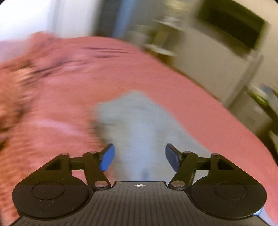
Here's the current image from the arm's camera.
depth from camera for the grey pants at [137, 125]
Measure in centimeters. 26.5cm
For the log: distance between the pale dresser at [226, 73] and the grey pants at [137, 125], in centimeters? 178.2cm
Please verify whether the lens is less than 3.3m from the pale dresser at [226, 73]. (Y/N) Y
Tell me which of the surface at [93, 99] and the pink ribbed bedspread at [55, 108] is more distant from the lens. the surface at [93, 99]
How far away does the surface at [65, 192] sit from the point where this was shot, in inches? 1.9in
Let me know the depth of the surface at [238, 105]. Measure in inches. 47.0in
